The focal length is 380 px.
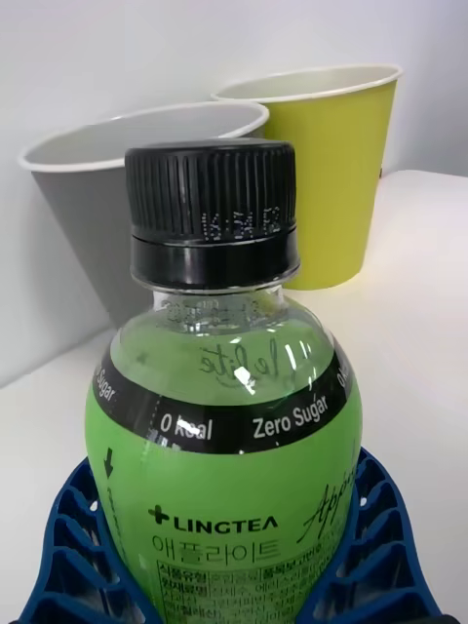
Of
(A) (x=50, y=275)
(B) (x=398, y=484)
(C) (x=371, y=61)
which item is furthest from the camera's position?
(C) (x=371, y=61)

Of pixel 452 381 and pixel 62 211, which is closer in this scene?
pixel 62 211

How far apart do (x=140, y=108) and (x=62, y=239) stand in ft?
0.531

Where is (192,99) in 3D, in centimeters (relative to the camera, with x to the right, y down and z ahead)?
(-4.6, -24.6, 43.7)

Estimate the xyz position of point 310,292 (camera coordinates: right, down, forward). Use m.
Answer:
(0.100, -0.028, 0.491)

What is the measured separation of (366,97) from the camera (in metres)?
0.349

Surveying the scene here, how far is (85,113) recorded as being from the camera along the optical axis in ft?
1.222

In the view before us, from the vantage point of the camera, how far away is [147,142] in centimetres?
39.6

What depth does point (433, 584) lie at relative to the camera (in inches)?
8.78

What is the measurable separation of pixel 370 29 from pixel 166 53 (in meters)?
0.357

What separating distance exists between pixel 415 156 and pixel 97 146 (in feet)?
2.246

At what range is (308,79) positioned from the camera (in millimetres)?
473

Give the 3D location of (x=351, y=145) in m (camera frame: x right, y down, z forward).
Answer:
(0.117, -0.166, 0.376)

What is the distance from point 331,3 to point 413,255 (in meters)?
0.352

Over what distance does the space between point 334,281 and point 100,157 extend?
1.003 feet

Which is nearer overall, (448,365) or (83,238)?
(83,238)

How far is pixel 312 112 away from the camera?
344 mm

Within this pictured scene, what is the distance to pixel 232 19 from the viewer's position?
1.394 ft

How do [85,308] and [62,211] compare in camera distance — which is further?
[85,308]

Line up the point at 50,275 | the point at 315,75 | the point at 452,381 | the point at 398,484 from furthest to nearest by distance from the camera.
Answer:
the point at 315,75 > the point at 50,275 > the point at 452,381 > the point at 398,484

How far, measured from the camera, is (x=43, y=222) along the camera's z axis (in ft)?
1.269

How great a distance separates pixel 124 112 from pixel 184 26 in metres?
0.110

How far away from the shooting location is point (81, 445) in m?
0.344
